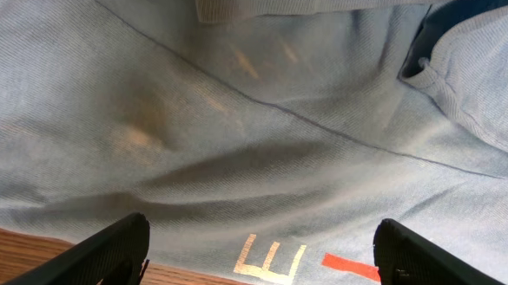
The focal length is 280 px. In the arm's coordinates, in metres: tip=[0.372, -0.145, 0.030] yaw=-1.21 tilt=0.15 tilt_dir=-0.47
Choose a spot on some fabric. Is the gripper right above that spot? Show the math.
Fabric: at (244, 128)
Going straight down, the gripper lands at: (253, 177)
Offset right in the picture ≈ -0.004 m
Offset up in the picture ≈ 0.024 m
Picture right, in the arm's axes = (cos(yaw), sin(yaw)) = (cos(-1.21), sin(-1.21)) = (0.353, -0.936)
Picture up, in the arm's axes = (-sin(yaw), cos(yaw)) = (0.936, 0.353)
Move = offset right * picture right + offset up * picture up = -0.004 * (0.353, -0.936) + 0.024 * (0.936, 0.353) = (0.021, 0.012) m
Target = tip + move = (0.372, -0.145) + (0.021, 0.012) = (0.393, -0.133) m
Length of the move = sqrt(0.021^2 + 0.012^2) = 0.024 m
Lined up (within 0.02 m)? 0.024 >= 0.02, so no
